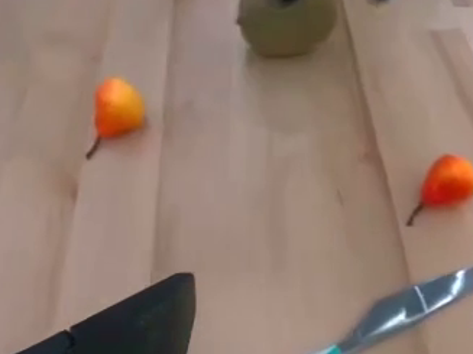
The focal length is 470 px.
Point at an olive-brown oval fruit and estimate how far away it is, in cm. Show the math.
Location: (285, 29)
Edge pixels: (237, 21), (336, 15)
Size in the image = √((336 - 237)² + (21 - 15)²) = 99 px
Actual size ≈ 6.9 cm
Depth = focal length × actual size / size in the image = 470 × 6.9 / 99 = 32.8 cm
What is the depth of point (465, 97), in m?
0.336
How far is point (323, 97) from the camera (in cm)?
32.6
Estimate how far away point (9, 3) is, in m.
0.362
